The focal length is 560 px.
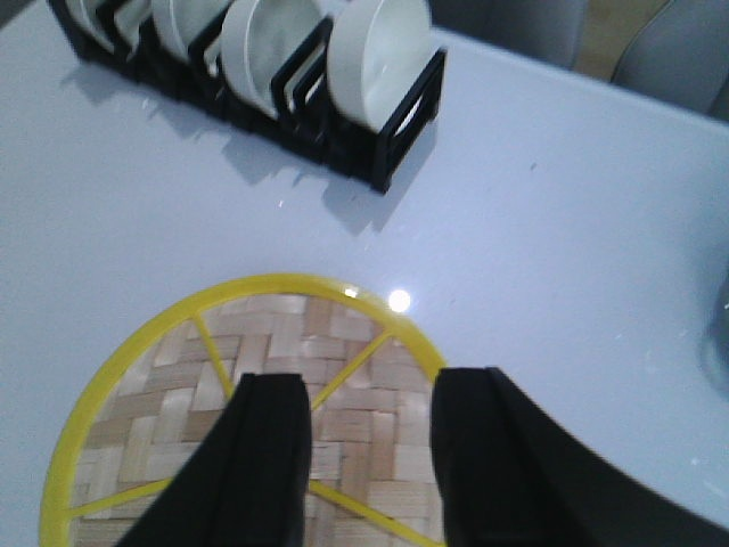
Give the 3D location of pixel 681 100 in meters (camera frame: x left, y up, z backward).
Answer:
(-0.368, 0.183, -0.650)

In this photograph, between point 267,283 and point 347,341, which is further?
point 267,283

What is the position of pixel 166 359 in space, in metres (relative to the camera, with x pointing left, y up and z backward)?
(0.104, -0.053, -0.301)

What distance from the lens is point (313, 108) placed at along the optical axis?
559 mm

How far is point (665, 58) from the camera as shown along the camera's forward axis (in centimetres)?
61.9

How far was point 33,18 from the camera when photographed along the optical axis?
675 mm

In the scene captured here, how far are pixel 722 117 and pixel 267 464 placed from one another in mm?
766

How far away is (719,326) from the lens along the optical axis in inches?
18.37

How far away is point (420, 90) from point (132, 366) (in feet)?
1.08

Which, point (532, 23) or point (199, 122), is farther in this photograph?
point (532, 23)

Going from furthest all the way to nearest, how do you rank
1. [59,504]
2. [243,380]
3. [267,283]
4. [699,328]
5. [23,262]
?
[23,262], [699,328], [267,283], [59,504], [243,380]

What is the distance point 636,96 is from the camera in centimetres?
59.7

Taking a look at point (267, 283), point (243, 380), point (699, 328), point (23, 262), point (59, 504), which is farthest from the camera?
point (23, 262)

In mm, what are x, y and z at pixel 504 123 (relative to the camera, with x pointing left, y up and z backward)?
(-147, 140, -579)

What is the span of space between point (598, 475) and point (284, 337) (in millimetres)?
235

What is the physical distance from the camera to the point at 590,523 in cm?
6.7

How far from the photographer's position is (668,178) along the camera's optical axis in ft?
1.78

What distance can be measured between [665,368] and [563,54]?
0.35 m

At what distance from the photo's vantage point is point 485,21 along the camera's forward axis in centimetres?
69.5

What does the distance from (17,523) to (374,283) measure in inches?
12.60

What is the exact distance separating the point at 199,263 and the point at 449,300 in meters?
0.23

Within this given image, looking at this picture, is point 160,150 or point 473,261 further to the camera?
point 160,150

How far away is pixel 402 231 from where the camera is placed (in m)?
0.52
